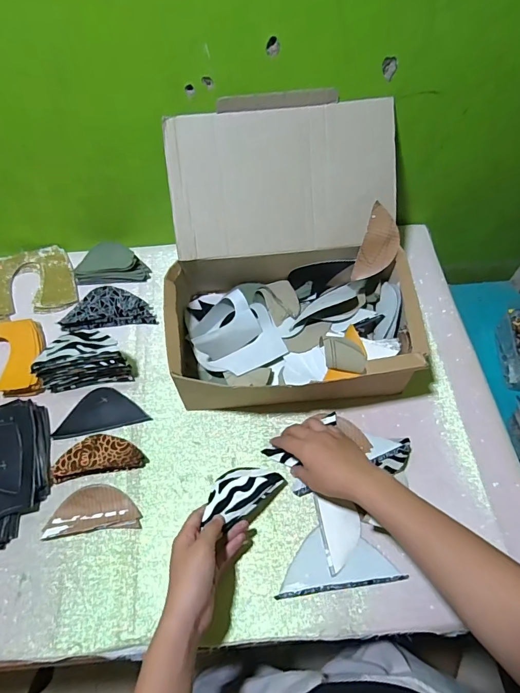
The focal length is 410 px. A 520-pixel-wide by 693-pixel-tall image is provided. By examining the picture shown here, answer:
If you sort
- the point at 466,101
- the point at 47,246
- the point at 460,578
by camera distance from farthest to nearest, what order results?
the point at 47,246 → the point at 466,101 → the point at 460,578

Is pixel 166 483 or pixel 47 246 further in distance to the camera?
pixel 47 246

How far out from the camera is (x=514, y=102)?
58.0 cm

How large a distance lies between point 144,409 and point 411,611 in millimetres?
414

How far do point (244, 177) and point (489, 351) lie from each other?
544 mm

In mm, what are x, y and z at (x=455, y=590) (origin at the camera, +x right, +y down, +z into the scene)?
(163, 204, 341)

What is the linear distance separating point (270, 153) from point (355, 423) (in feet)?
1.284

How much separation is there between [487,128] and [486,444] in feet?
1.515

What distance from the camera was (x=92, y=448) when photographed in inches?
21.22

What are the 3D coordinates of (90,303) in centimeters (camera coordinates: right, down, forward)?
(-27.5, -7.1, 66.3)

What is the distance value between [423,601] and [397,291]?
38.7 centimetres

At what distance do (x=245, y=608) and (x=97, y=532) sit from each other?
0.200 metres

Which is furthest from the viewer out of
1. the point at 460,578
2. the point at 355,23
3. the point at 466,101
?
the point at 466,101

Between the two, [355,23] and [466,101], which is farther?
[466,101]

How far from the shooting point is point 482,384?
57.6 cm

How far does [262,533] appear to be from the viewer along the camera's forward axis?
50.2 cm

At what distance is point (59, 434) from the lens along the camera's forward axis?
56.7cm

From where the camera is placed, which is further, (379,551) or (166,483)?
(166,483)

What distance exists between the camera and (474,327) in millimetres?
793

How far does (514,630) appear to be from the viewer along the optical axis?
0.989 ft

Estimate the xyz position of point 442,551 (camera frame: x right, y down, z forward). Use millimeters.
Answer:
(158, 177, 353)

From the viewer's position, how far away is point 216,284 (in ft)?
2.204

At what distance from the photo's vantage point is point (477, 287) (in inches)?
32.07
